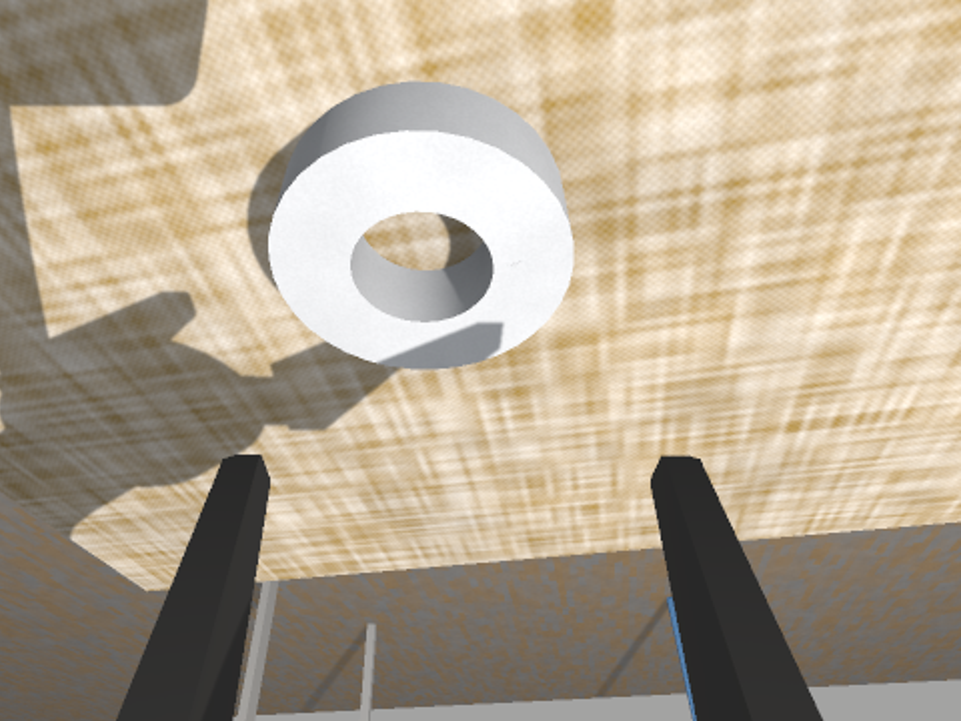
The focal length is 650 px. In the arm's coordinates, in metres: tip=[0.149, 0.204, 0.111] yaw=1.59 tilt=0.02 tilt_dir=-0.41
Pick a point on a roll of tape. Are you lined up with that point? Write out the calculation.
Roll of tape: pixel (421, 171)
Where the gripper would land: (458, 210)
Offset right in the image ≈ -0.009 m
Offset up in the image ≈ 0.022 m
Image right, in the arm's axes = (cos(yaw), sin(yaw)) = (cos(1.59), sin(1.59)) = (-0.019, 1.000)
Image up, in the arm's axes = (-sin(yaw), cos(yaw)) = (-1.000, -0.019)
Move = offset right · image right + offset up · image up = -0.009 · (-0.019, 1.000) + 0.022 · (-1.000, -0.019) = (-0.022, -0.009) m
New position = tip + move = (0.149, 0.204) + (-0.022, -0.009) = (0.127, 0.195) m
Distance to move = √((-0.022)² + (-0.009)²) = 0.024 m
Lined up (within 0.02 m)? 0.024 ≥ 0.02, so no
